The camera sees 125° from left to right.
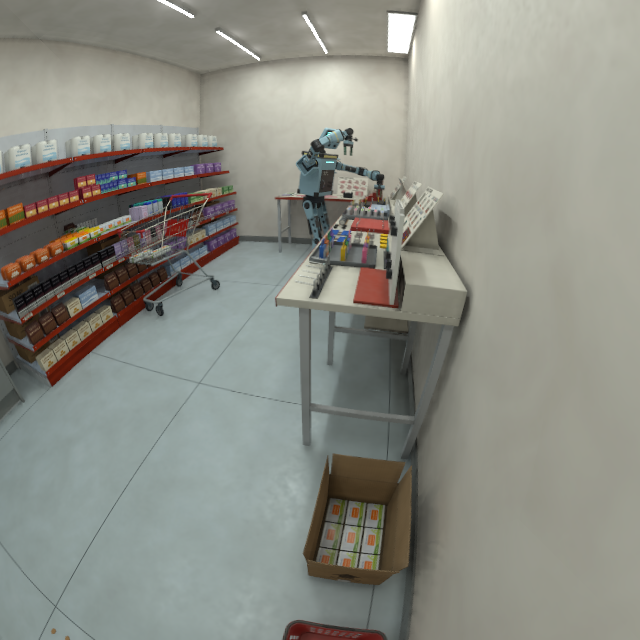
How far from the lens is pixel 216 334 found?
226.8 cm

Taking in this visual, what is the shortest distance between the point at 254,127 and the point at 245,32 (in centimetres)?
164.8

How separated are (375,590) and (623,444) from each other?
106.1 cm

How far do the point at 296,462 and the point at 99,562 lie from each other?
3.583 ft

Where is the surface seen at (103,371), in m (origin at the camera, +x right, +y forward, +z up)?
(-1.629, 1.775, -0.388)

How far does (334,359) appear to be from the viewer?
2031 mm

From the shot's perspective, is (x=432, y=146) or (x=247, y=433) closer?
(x=247, y=433)

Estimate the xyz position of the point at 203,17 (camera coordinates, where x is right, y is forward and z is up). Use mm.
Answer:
(-1151, 1622, 2988)

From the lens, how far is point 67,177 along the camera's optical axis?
6.108ft

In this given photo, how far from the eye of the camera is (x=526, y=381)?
45.3cm

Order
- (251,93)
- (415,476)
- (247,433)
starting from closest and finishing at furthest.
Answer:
(415,476), (247,433), (251,93)

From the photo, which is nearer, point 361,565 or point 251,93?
point 361,565

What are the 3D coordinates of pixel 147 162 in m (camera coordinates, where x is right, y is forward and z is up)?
(-2.196, 2.923, 2.005)

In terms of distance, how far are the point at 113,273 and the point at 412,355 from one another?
2584 mm

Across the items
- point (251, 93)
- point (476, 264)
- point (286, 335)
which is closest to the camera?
point (476, 264)

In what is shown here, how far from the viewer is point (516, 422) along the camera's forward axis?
1.507ft

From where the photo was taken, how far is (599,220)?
260mm

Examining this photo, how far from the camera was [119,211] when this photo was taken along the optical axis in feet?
8.834

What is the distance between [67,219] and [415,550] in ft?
11.948

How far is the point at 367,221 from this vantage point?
2.070m

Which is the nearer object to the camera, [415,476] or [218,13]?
[415,476]

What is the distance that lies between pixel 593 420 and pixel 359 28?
3832 mm

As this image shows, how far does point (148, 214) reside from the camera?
2.468 metres
